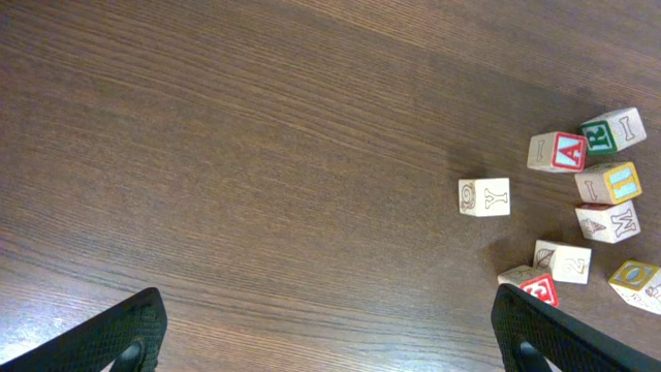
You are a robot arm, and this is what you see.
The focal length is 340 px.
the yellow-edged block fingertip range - 31 cm
